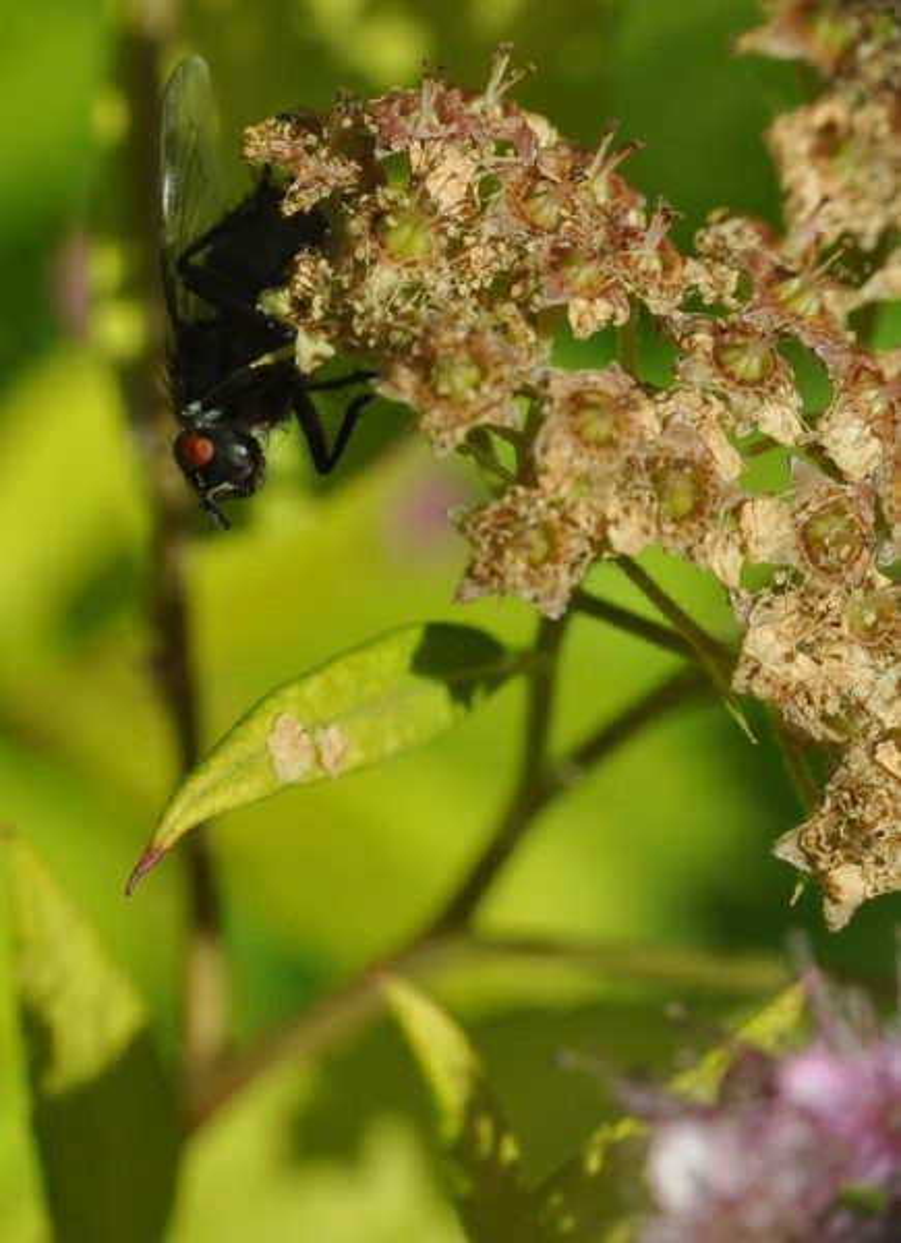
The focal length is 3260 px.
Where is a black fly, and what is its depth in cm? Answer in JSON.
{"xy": [226, 309], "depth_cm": 7.4}
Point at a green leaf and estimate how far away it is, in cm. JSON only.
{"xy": [340, 724], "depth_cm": 6.6}
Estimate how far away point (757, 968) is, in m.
0.080
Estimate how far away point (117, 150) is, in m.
0.089
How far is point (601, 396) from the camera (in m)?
0.064
